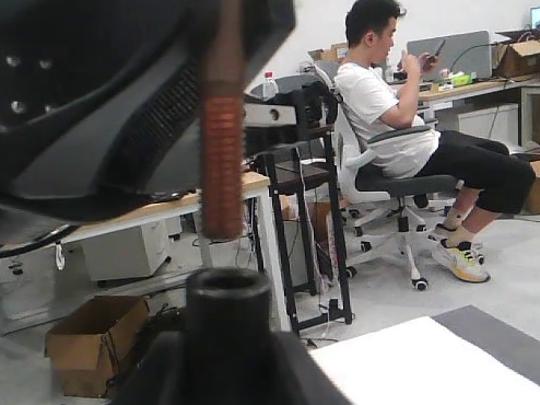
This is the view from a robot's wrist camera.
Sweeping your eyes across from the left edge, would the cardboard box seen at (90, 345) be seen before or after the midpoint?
Before.

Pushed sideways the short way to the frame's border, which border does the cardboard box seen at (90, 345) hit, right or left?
Left.

